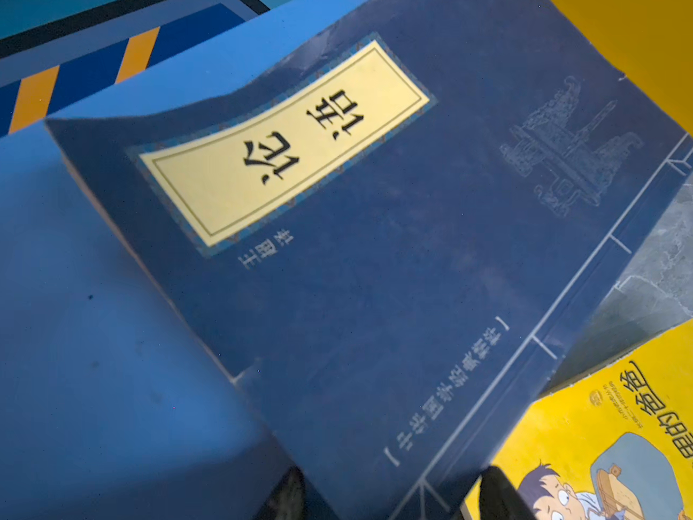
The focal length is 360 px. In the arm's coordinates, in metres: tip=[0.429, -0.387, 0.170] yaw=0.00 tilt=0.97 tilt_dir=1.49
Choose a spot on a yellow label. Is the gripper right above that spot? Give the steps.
Yellow label: at (234, 173)
Going straight down, the gripper lands at: (391, 490)
Error right in the picture ≈ -0.048 m
Error up in the picture ≈ 0.077 m
Picture right, in the arm's axes = (cos(yaw), sin(yaw)) = (cos(0.00), sin(0.00)) = (1.000, 0.000)
Picture up, in the arm's axes = (-sin(yaw), cos(yaw)) = (0.000, 1.000)
Move = error right × picture right + error up × picture up = -0.048 × (1.000, 0.000) + 0.077 × (0.000, 1.000) = (-0.048, 0.077) m
New position = tip + move = (0.429, -0.387) + (-0.048, 0.077) = (0.381, -0.310) m
Distance to move = √((-0.048)² + 0.077²) = 0.091 m
Lined up (within 0.02 m)? 0.091 ≥ 0.02, so no
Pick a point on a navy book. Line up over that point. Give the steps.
Navy book: at (384, 220)
Going straight down, the gripper lands at: (391, 490)
Error right in the picture ≈ -0.003 m
Error up in the picture ≈ 0.069 m
Picture right, in the arm's axes = (cos(yaw), sin(yaw)) = (cos(0.00), sin(0.00)) = (1.000, 0.000)
Picture up, in the arm's axes = (-sin(yaw), cos(yaw)) = (0.000, 1.000)
Move = error right × picture right + error up × picture up = -0.003 × (1.000, 0.000) + 0.069 × (0.000, 1.000) = (-0.003, 0.069) m
New position = tip + move = (0.429, -0.387) + (-0.003, 0.069) = (0.426, -0.318) m
Distance to move = √((-0.003)² + 0.069²) = 0.069 m
Lined up already (within 0.02 m)? 0.069 ≥ 0.02, so no
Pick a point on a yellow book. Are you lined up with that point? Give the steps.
Yellow book: at (648, 465)
Going straight down, the gripper lands at: (391, 490)
Error right in the picture ≈ 0.175 m
Error up in the picture ≈ 0.011 m
Picture right, in the arm's axes = (cos(yaw), sin(yaw)) = (cos(0.00), sin(0.00)) = (1.000, 0.000)
Picture up, in the arm's axes = (-sin(yaw), cos(yaw)) = (0.000, 1.000)
Move = error right × picture right + error up × picture up = 0.175 × (1.000, 0.000) + 0.011 × (0.000, 1.000) = (0.175, 0.011) m
New position = tip + move = (0.429, -0.387) + (0.175, 0.011) = (0.604, -0.376) m
Distance to move = √(0.175² + 0.011²) = 0.175 m
Lined up (within 0.02 m)? 0.175 ≥ 0.02, so no
